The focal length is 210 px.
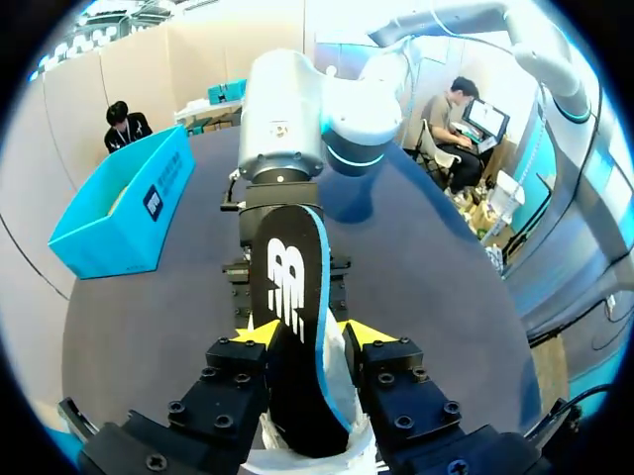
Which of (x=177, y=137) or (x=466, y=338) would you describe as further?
(x=177, y=137)

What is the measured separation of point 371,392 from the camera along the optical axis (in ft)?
0.195

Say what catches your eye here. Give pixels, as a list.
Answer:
- insole [294, 296]

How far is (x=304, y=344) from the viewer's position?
0.307 ft

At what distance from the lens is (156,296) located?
264 millimetres

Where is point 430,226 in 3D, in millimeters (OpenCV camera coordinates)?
(230, -33, 375)

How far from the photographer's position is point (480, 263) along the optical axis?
316 mm

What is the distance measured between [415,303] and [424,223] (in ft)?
0.594

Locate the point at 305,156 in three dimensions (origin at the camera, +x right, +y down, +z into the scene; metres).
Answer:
(-0.010, -0.084, 0.194)

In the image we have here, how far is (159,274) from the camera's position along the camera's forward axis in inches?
11.42

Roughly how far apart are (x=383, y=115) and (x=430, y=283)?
0.255 meters

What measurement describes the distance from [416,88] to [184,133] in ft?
6.123

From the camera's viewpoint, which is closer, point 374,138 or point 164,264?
point 374,138

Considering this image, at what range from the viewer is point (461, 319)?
252 millimetres

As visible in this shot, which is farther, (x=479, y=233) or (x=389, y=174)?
(x=479, y=233)

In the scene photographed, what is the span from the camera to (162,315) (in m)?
0.246

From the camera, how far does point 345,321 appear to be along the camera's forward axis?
0.208 meters

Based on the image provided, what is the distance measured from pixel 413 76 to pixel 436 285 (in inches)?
73.67
